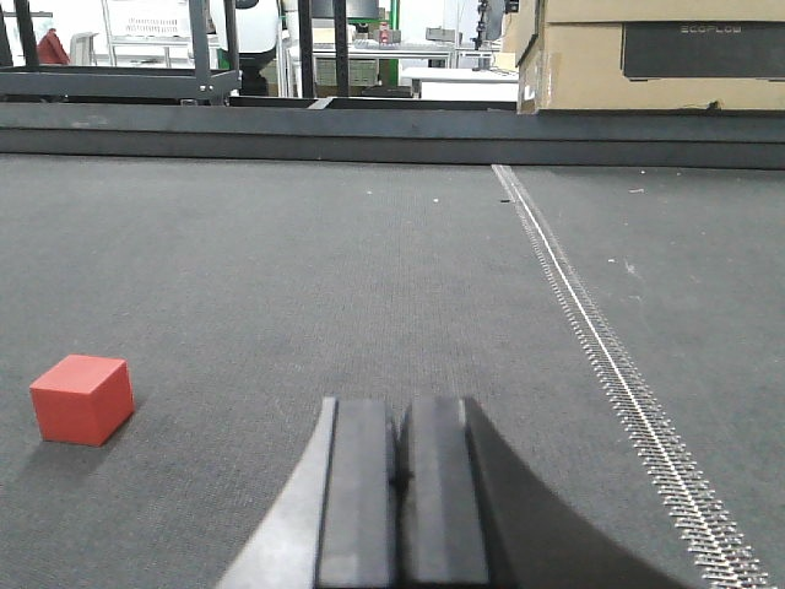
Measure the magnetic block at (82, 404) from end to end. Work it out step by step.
True size ≈ 5.0 cm
Edges: (82, 355), (82, 444)
Size in pixels = 444 − 355 = 89 px
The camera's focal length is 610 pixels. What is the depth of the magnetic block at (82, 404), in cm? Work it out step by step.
Depth = focal length × true size ÷ size in pixels = 610 × 5.0 ÷ 89 = 34.3 cm
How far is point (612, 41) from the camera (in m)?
0.866
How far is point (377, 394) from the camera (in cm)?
37.7
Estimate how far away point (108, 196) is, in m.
0.766
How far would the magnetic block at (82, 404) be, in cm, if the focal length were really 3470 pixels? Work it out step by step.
Depth = focal length × true size ÷ size in pixels = 3470 × 5.0 ÷ 89 = 194.9 cm
